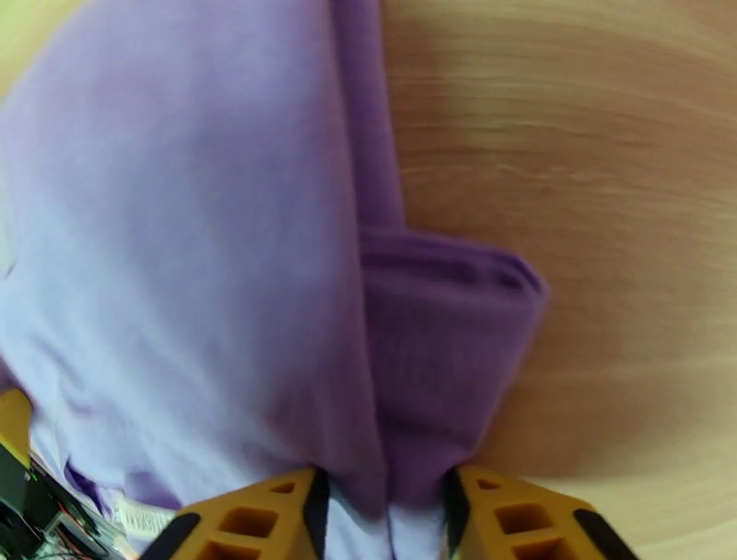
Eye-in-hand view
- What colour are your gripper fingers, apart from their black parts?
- They are yellow-orange.
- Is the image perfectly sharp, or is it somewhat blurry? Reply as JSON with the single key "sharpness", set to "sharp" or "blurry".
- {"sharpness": "blurry"}
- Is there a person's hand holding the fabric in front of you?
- No, no person's hand is visible holding the fabric.
- depth from camera for the spot at (103, 447)
Report lengths in centimeters. Round it. Don't use digits.
- eleven centimetres
- Which lies at the greater depth: the spot at (151, 419) or the spot at (295, 249)?
- the spot at (151, 419)
- How far is the shirt at (442, 351) from me, looking through this camera? Report lengths in centimeters. Round it. Don't use digits.
- seven centimetres
